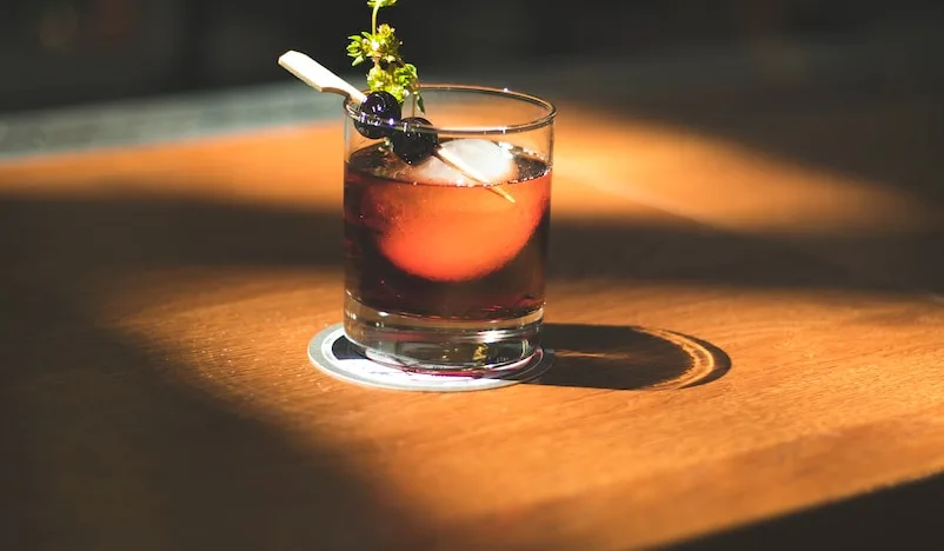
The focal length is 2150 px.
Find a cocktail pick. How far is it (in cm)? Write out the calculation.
Position in the image: (354, 94)
Edge pixels: (281, 54), (512, 198)
Apparent size = sqrt((512 - 281)^2 + (198 - 54)^2) = 272 px
Actual size ≈ 10.7 cm
Distance from the camera = focal length * actual size / apparent size = 2150 * 10.7 / 272 = 84.6 cm
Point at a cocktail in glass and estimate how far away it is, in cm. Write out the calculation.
Position in the image: (447, 231)
Edge pixels: (433, 372), (461, 87)
Apparent size = sqrt((461 - 433)^2 + (372 - 87)^2) = 286 px
Actual size ≈ 11.2 cm
Distance from the camera = focal length * actual size / apparent size = 2150 * 11.2 / 286 = 84.2 cm
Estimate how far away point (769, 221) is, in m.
1.085
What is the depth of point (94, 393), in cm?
80.7
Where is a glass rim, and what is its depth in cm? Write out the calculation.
Position in the image: (466, 130)
Edge pixels: (346, 113), (556, 111)
Apparent size = sqrt((556 - 346)^2 + (113 - 111)^2) = 210 px
Actual size ≈ 8.2 cm
Distance from the camera = focal length * actual size / apparent size = 2150 * 8.2 / 210 = 84.0 cm
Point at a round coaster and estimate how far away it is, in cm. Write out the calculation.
Position in the image: (393, 378)
Edge pixels: (308, 357), (544, 371)
Apparent size = sqrt((544 - 308)^2 + (371 - 357)^2) = 236 px
Actual size ≈ 9.3 cm
Distance from the camera = focal length * actual size / apparent size = 2150 * 9.3 / 236 = 84.7 cm
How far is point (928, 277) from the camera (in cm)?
100.8
